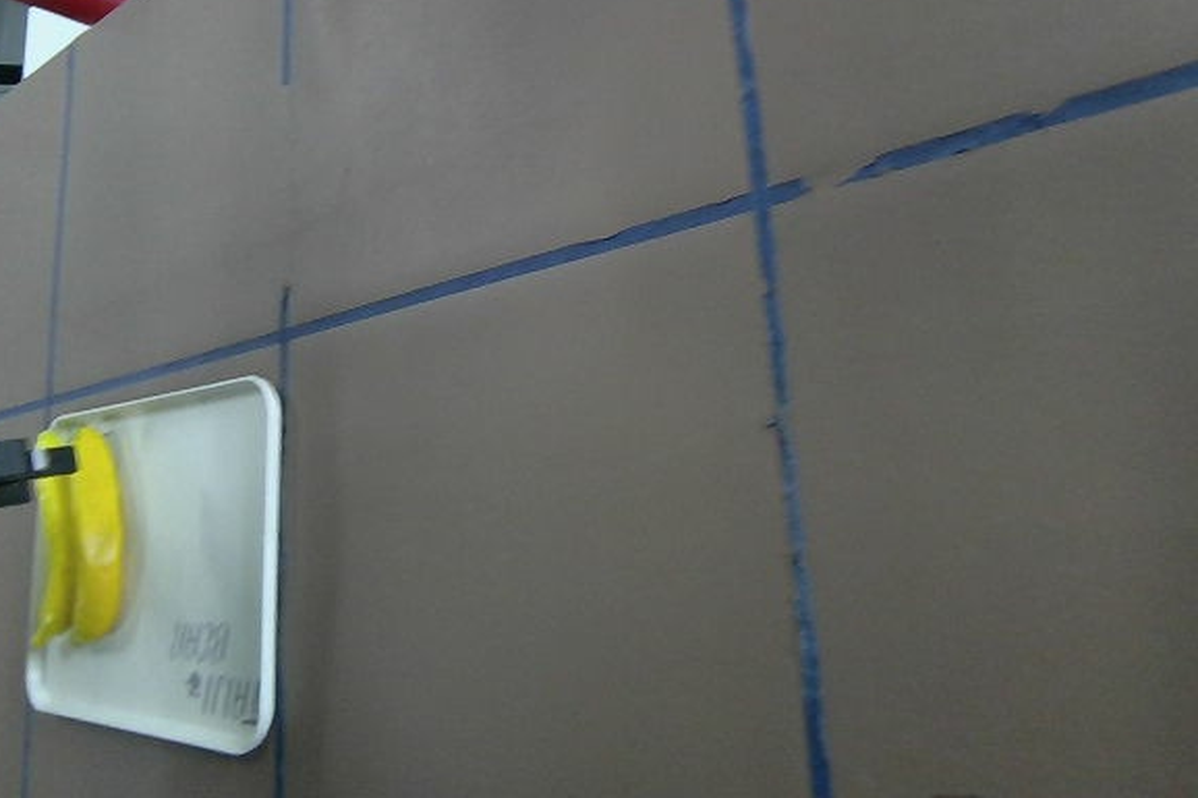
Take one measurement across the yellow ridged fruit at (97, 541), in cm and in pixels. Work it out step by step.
Physical size ≈ 17.6 cm
Edge pixels: (95, 431), (99, 637)
Size in pixels = sqrt((99 - 95)^2 + (637 - 431)^2) = 206 px
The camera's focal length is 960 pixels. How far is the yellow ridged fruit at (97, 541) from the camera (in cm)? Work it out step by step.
Depth = focal length * physical size / size in pixels = 960 * 17.6 / 206 = 82.0 cm
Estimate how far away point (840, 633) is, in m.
0.423
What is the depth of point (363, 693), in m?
0.616
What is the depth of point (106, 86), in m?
0.994
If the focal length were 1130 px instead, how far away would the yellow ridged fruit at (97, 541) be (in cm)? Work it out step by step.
Depth = focal length * physical size / size in pixels = 1130 * 17.6 / 206 = 96.5 cm
